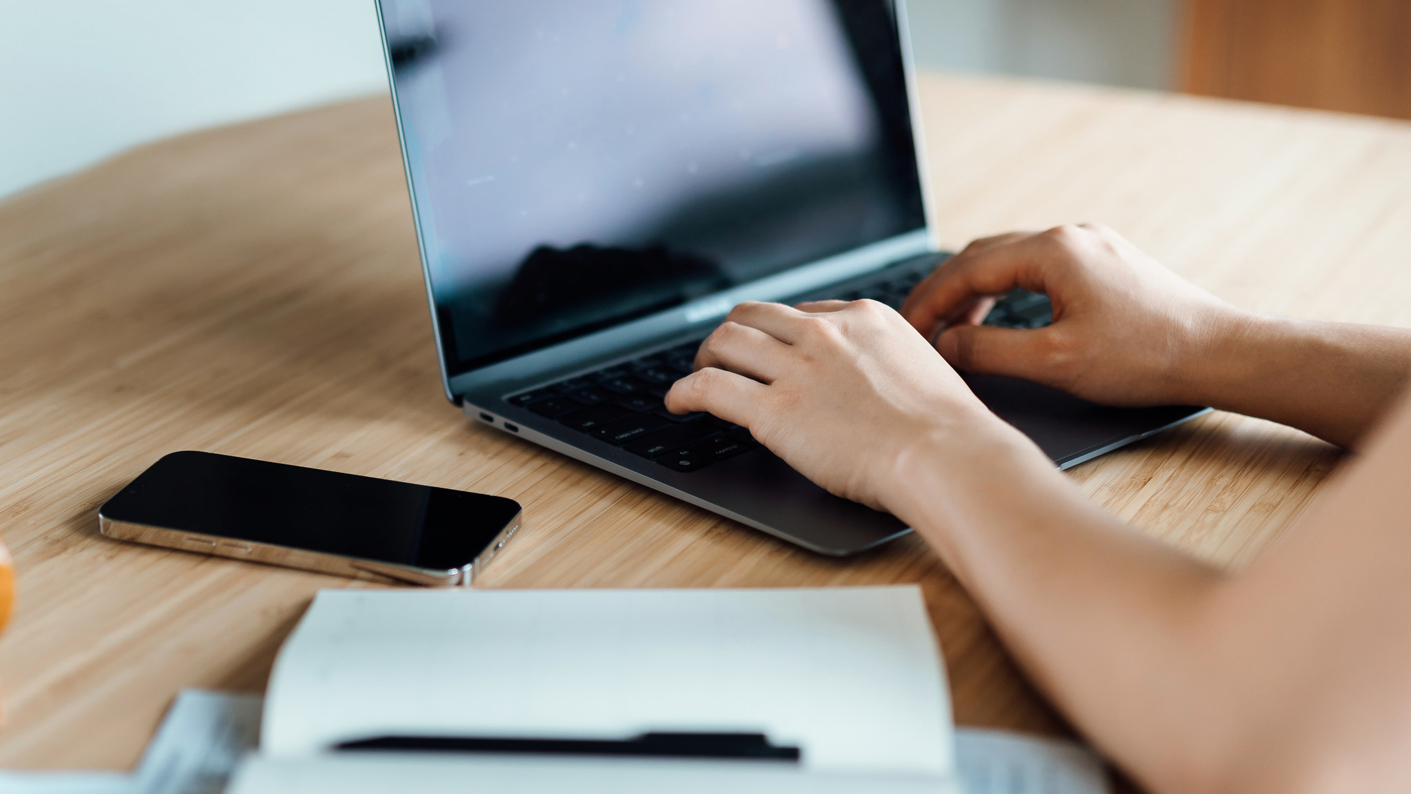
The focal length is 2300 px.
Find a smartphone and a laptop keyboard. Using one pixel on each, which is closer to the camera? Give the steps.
Smartphone: at (312, 517), depth ≈ 82.5 cm
Laptop keyboard: at (645, 389), depth ≈ 93.5 cm
Comparison: 82.5 < 93.5
Closer: smartphone
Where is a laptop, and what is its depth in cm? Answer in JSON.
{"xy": [666, 145], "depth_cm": 100.3}
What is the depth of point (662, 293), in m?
1.004
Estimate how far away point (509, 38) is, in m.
0.940
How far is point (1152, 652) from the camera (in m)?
0.672
